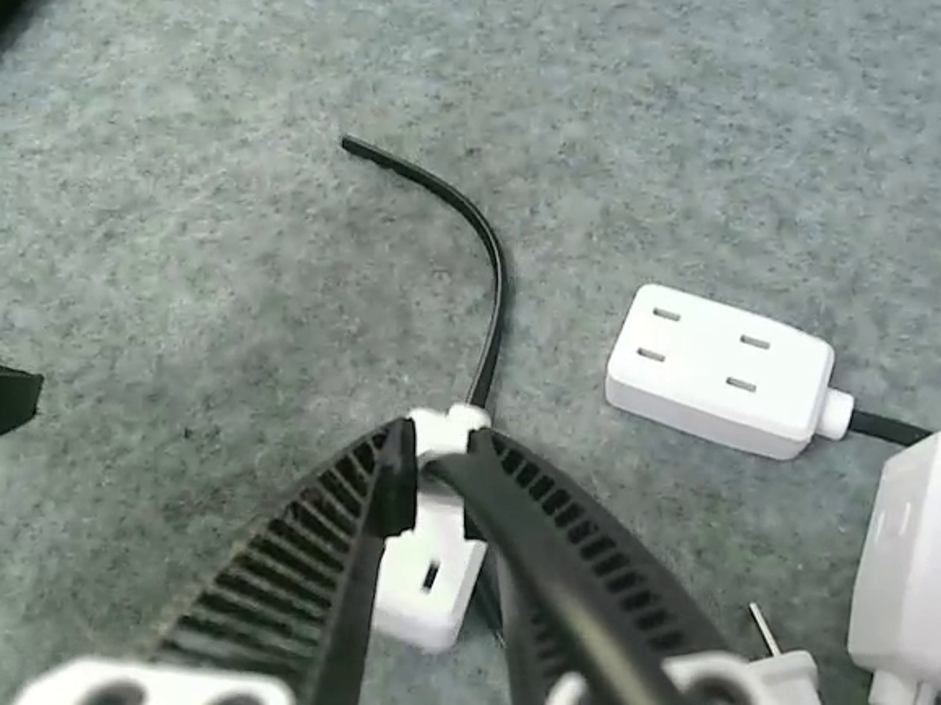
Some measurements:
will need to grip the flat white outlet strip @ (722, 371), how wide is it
3.2 centimeters
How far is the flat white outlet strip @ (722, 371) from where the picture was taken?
17.3 centimeters
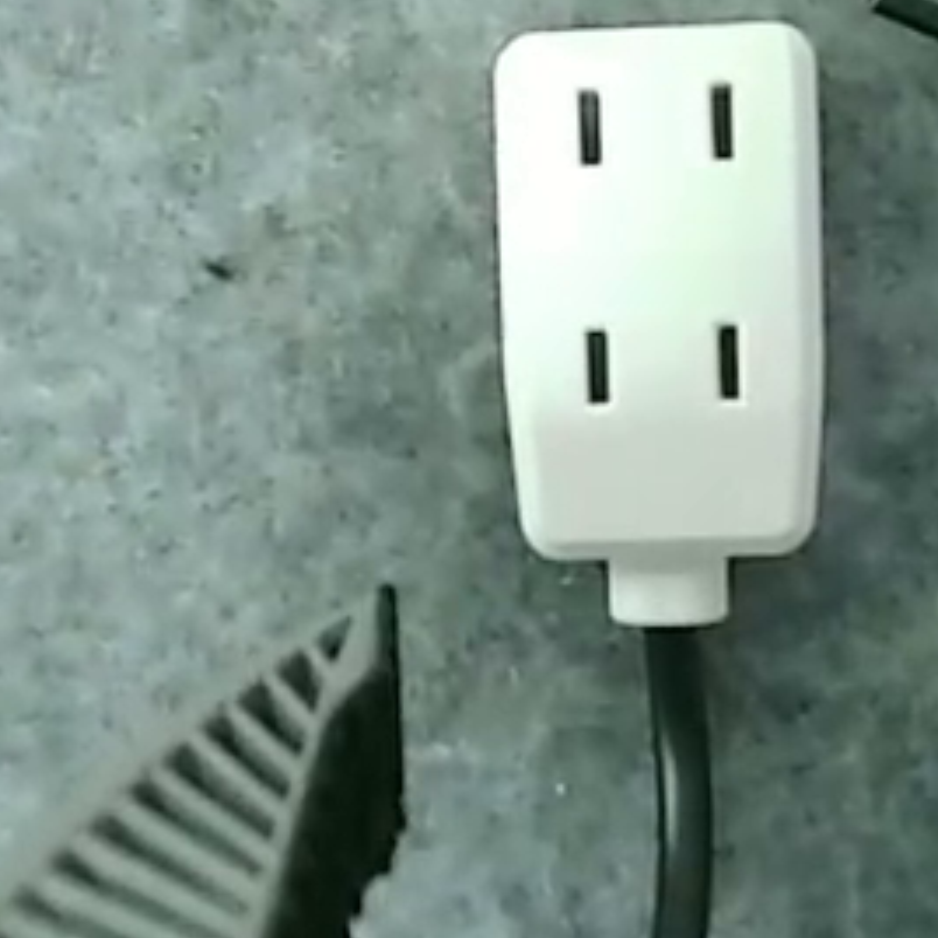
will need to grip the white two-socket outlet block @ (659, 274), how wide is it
2.9 centimeters
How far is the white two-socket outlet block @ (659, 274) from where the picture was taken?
14.4 centimeters
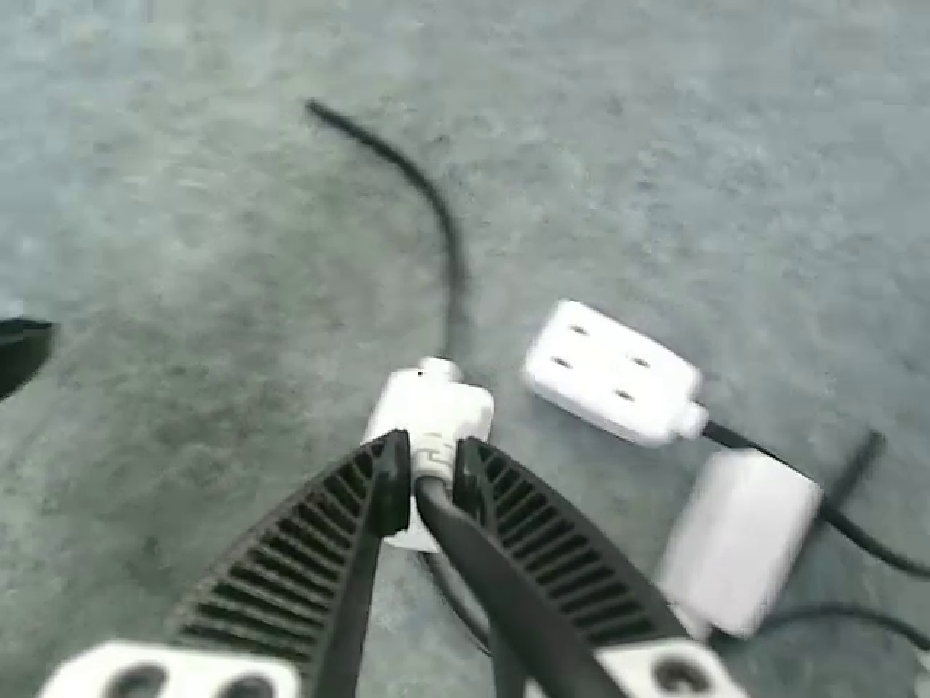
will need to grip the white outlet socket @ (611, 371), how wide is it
3.3 centimeters
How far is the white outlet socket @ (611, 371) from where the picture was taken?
20.2 centimeters
